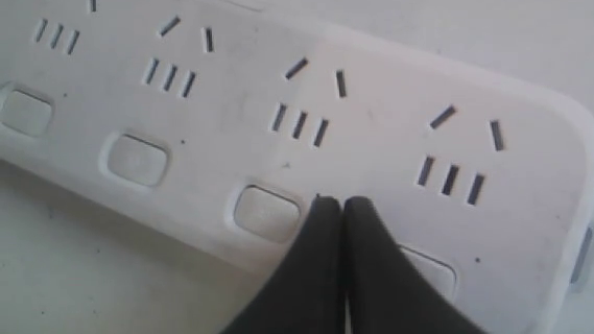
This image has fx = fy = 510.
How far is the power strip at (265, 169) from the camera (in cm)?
12.6
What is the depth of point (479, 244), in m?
0.11
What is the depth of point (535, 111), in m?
0.12
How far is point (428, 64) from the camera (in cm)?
12.5
